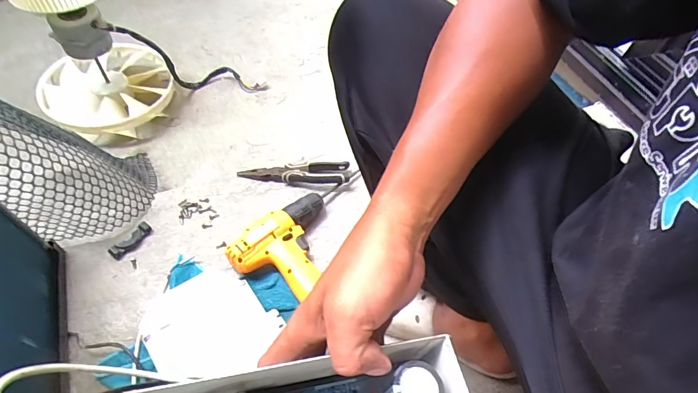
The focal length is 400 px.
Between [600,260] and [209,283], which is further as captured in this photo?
[209,283]

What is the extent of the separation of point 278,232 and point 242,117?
17.31 inches

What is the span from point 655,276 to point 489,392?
1.517ft

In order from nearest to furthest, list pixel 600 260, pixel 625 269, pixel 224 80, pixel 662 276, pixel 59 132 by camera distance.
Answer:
1. pixel 662 276
2. pixel 625 269
3. pixel 600 260
4. pixel 59 132
5. pixel 224 80

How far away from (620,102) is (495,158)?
0.524 metres

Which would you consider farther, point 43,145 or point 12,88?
point 12,88

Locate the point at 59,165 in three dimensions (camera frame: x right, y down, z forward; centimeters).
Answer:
(-41.1, -4.4, 57.2)

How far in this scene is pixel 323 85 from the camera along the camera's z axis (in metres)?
1.040

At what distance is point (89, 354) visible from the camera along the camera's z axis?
0.573 metres

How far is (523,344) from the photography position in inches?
12.64

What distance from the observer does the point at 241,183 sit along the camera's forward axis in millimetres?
741

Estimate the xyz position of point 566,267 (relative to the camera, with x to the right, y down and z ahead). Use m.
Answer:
(0.156, 0.051, 0.290)

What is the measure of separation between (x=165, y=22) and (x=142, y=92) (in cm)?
38.7

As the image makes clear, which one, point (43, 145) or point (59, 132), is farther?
point (59, 132)

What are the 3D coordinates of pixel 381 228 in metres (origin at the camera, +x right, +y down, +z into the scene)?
(0.021, 0.021, 0.260)

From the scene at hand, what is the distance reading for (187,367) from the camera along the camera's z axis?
54.9 centimetres

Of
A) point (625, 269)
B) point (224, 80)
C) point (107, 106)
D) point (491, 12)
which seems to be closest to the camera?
point (625, 269)

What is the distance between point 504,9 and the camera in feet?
1.012

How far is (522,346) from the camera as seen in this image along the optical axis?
322 mm

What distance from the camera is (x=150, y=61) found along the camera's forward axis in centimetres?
105.6

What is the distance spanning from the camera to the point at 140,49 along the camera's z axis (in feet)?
3.362

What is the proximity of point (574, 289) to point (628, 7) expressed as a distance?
177 mm

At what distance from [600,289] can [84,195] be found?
65.9 centimetres
